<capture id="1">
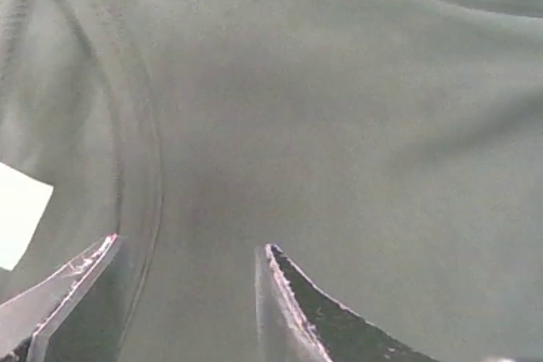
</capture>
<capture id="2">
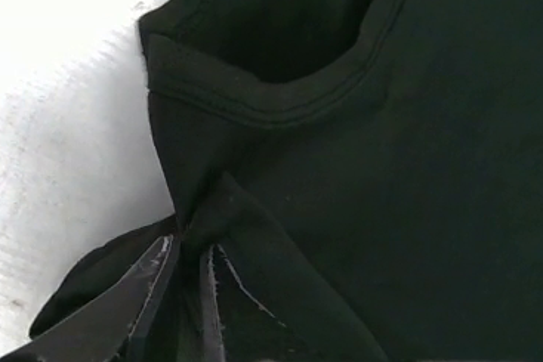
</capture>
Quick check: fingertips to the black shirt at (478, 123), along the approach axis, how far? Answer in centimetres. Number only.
9.6
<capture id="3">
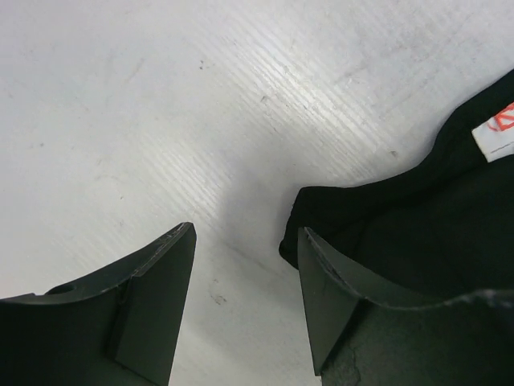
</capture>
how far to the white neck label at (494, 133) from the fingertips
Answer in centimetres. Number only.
13.3
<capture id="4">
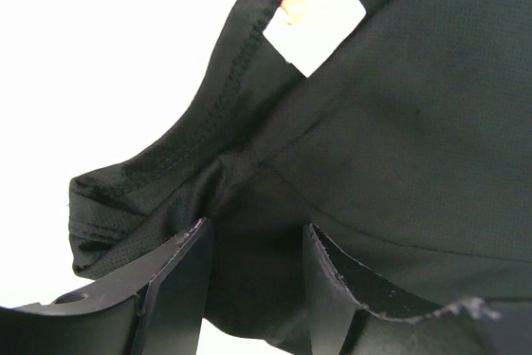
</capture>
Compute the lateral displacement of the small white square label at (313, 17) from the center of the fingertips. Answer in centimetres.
right 1.9
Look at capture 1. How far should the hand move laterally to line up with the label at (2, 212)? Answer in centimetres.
left 7.4
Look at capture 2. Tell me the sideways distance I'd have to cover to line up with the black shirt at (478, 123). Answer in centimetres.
right 11.7
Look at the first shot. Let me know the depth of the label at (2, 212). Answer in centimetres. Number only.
21.9
